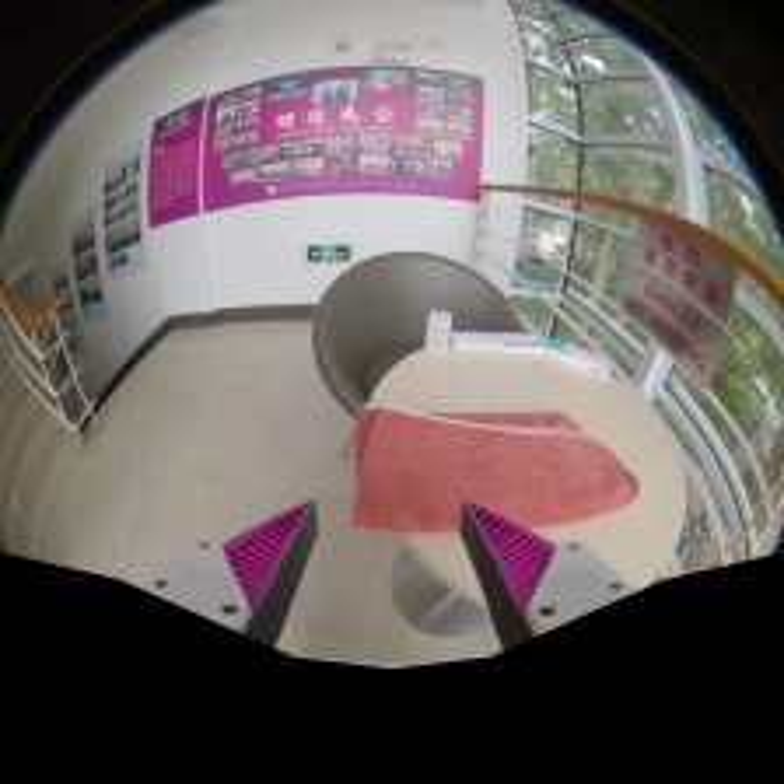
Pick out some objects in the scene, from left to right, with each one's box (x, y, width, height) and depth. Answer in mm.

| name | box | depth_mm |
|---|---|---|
| green exit sign | [308, 245, 42, 17] | 2177 |
| gray chair | [312, 252, 210, 164] | 1152 |
| red towel | [354, 410, 286, 122] | 339 |
| gray chair | [392, 550, 102, 87] | 809 |
| white small box | [427, 312, 25, 42] | 560 |
| white long box | [452, 329, 94, 25] | 618 |
| white small box | [550, 340, 59, 38] | 598 |

